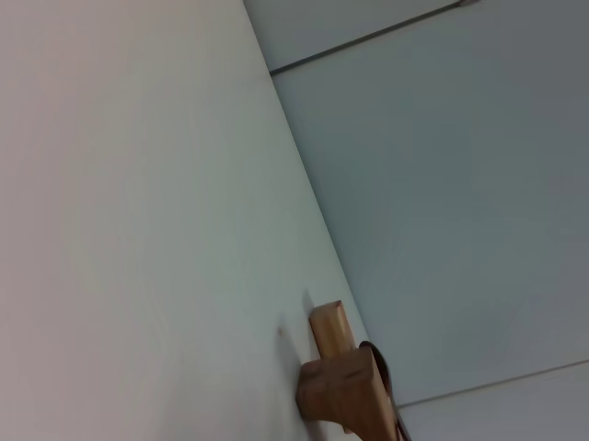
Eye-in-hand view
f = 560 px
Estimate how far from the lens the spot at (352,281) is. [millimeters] 590 millimeters
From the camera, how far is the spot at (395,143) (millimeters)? 556 millimeters
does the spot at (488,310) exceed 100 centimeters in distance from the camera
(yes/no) no
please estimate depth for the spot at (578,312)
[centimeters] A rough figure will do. 57 centimeters
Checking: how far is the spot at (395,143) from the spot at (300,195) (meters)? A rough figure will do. 0.16 meters
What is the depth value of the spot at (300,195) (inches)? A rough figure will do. 18 inches
